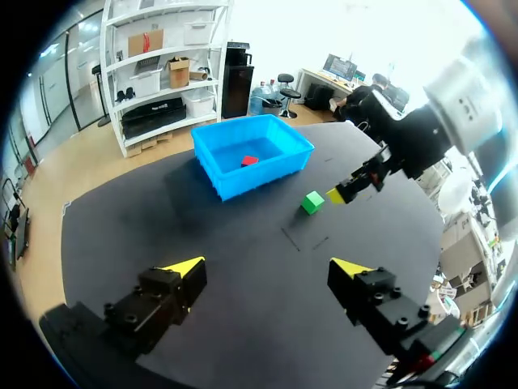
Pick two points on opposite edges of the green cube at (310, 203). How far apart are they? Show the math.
True span ≈ 4.0 cm
Opposite edges: (305, 209), (319, 195)
Span in the image = √((319 − 305)² + (209 − 195)²) = 20 px
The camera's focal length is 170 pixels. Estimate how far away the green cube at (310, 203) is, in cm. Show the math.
Distance from the camera = focal length × true span ÷ span in the image = 170 × 4.0 ÷ 20 = 34.0 cm
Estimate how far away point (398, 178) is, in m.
0.514
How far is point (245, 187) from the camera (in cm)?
32.4
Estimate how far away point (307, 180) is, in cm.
39.2
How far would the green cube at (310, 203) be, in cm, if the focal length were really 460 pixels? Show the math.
Distance from the camera = focal length × true span ÷ span in the image = 460 × 4.0 ÷ 20 = 92.0 cm
